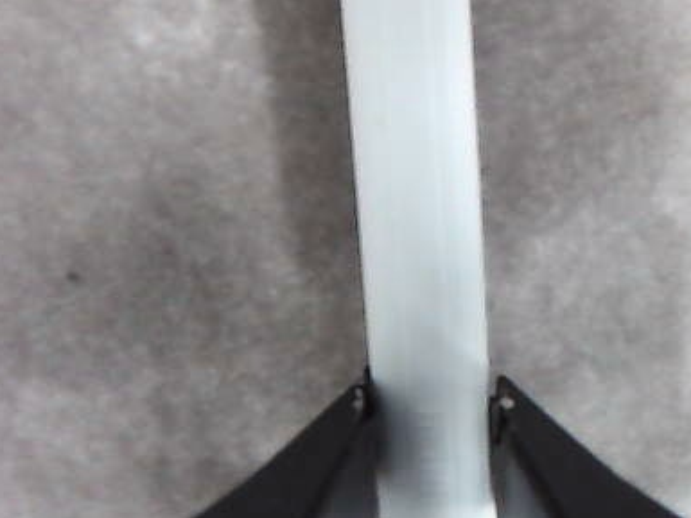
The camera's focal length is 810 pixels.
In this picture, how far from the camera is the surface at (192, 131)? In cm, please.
13.8 cm from the camera.
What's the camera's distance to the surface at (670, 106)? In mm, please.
Depth: 132 mm.
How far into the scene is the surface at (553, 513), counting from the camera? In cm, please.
About 8.8 cm from the camera.
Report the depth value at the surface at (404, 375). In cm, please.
11.9 cm, roughly.
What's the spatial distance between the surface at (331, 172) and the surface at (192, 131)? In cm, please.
Roughly 2.4 cm.
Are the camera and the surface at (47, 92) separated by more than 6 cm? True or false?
True
